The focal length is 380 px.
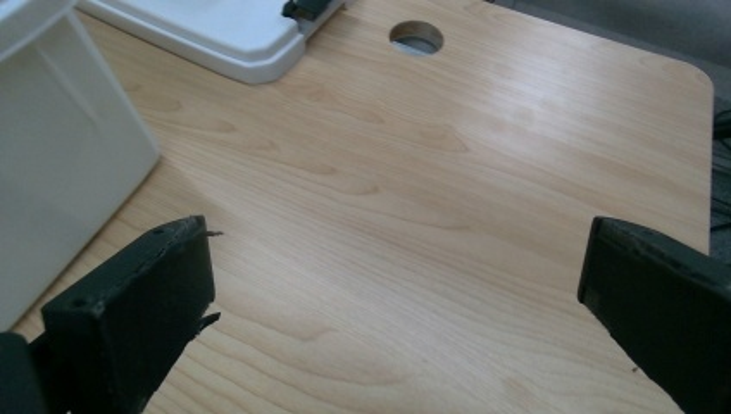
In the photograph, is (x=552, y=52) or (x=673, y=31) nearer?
(x=552, y=52)

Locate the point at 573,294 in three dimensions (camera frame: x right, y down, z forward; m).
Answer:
(0.126, 0.053, 0.226)

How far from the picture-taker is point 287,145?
27.1 centimetres

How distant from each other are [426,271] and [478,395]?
0.072 metres

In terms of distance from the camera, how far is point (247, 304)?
21.5cm

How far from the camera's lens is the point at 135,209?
241 millimetres

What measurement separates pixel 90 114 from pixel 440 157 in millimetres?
212

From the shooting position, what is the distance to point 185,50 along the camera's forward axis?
0.989 ft

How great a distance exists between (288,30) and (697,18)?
1791 mm

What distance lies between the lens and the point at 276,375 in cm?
19.8

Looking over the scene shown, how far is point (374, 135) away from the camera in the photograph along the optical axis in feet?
0.914

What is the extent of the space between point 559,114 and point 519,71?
53 millimetres

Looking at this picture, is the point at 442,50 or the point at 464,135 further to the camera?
the point at 442,50

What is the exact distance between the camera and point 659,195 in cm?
26.3

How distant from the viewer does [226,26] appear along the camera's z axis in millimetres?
291

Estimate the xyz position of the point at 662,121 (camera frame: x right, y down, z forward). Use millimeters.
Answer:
(239, -68, 298)

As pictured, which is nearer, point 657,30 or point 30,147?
point 30,147
